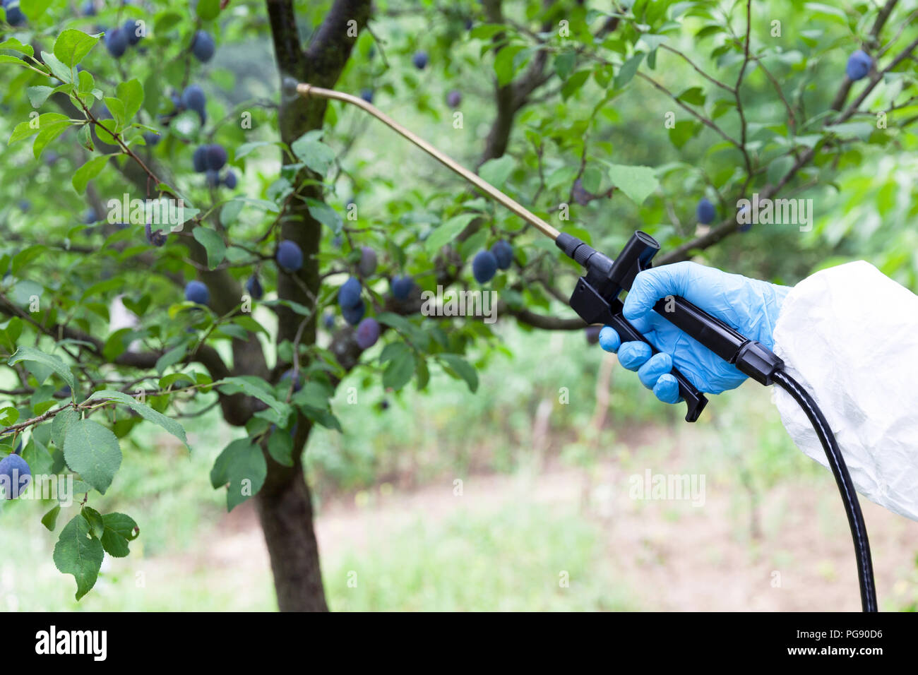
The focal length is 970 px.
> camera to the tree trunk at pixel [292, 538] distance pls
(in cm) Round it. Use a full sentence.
In this image, the depth of the tree trunk at pixel [292, 538] is roughly 113 centimetres.
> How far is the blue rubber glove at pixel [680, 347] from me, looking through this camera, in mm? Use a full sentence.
The blue rubber glove at pixel [680, 347] has a depth from the camera of 843 millimetres.
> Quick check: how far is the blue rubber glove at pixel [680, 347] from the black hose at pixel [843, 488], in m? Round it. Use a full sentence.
As the crow flies, the blue rubber glove at pixel [680, 347] to the black hose at pixel [843, 488] is 0.25 metres.
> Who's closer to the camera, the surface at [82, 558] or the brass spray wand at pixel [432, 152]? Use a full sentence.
Looking at the surface at [82, 558] and the brass spray wand at pixel [432, 152], the camera sits closer to the surface at [82, 558].
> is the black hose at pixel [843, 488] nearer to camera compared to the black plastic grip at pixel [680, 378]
Yes.
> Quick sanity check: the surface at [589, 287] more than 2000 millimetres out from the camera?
No.
